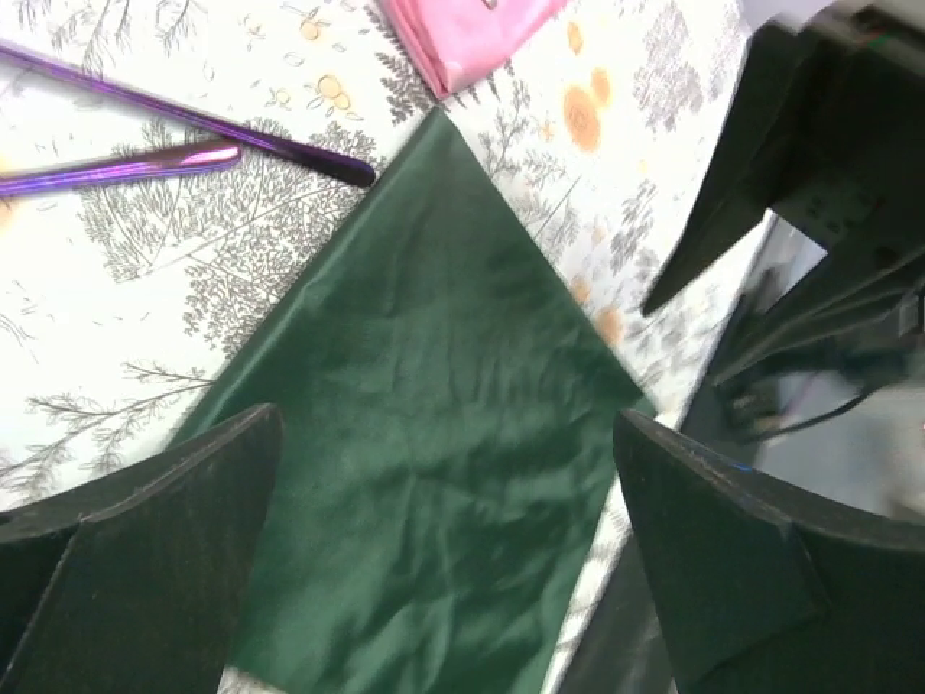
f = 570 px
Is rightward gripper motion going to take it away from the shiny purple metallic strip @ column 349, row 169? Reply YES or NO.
YES.

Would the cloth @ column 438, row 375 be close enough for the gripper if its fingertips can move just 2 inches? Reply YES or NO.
NO.

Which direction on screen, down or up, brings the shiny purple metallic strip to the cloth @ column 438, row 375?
Down.

